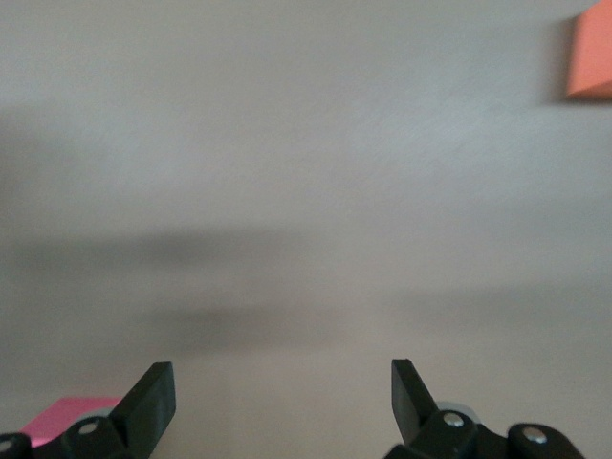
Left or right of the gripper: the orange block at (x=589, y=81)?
right

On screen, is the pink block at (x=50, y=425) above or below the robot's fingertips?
below

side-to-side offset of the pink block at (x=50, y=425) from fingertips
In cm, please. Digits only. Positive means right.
-20.4

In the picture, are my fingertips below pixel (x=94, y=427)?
no

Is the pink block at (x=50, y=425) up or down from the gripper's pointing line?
down

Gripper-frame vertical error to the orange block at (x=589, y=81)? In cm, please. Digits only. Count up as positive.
15.9

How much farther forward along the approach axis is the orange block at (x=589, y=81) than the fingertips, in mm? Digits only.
133

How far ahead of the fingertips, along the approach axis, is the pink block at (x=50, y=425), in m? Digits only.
0.132

